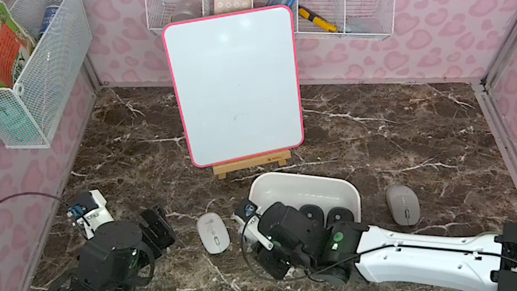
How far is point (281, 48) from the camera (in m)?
0.918
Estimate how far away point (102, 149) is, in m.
1.090
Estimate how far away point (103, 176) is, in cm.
103.7
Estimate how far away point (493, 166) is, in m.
1.044
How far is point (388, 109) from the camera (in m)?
1.170
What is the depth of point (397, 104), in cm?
118.3
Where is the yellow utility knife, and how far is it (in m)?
(319, 21), 0.994 m
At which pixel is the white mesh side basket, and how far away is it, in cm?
(29, 114), 74.7 cm
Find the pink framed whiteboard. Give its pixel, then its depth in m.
(232, 104), 0.953 m
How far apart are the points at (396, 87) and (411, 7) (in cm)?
24.5
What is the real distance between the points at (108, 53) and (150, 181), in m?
0.419
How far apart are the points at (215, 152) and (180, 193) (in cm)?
14.0
